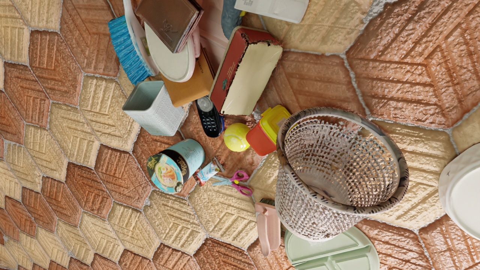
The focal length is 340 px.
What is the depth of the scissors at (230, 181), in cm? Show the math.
Edges: (212, 177), (250, 189)
Real span across the view ≈ 10.2 cm
Span in pixels = √((250 − 212)² + (189 − 177)²) = 40 px
Depth = focal length × real span / span in pixels = 340 × 10.2 / 40 = 86.7 cm
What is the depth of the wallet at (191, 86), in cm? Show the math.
Edges: (166, 87), (213, 68)
Real span across the view ≈ 11.0 cm
Span in pixels = √((213 − 166)² + (87 − 68)²) = 51 px
Depth = focal length × real span / span in pixels = 340 × 11.0 / 51 = 73.3 cm
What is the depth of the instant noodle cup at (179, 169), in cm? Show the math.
Edges: (151, 180), (205, 154)
Real span across the view ≈ 14.8 cm
Span in pixels = √((205 − 151)² + (180 − 154)²) = 60 px
Depth = focal length × real span / span in pixels = 340 × 14.8 / 60 = 83.9 cm
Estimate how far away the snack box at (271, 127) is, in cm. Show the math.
Edges: (285, 108), (254, 150)
Real span across the view ≈ 10.8 cm
Span in pixels = √((285 − 254)² + (150 − 108)²) = 52 px
Depth = focal length × real span / span in pixels = 340 × 10.8 / 52 = 70.6 cm
